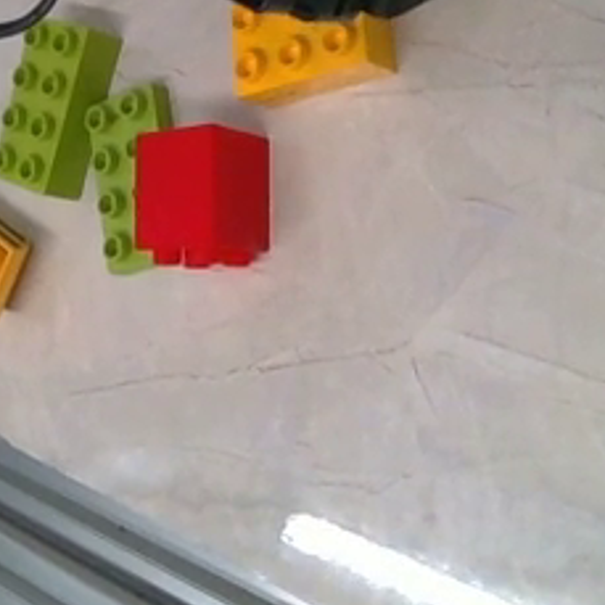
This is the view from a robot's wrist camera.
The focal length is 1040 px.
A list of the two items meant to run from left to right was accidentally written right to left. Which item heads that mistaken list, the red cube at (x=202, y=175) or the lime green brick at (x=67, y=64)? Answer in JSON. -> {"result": "the red cube"}
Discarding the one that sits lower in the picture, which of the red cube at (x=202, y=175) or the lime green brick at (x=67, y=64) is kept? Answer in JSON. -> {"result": "the lime green brick"}
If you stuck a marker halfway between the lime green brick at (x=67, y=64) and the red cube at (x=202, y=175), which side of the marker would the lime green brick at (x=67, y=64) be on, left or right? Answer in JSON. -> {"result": "left"}
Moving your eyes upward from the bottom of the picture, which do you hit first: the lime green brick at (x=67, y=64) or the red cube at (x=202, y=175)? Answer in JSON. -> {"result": "the red cube"}
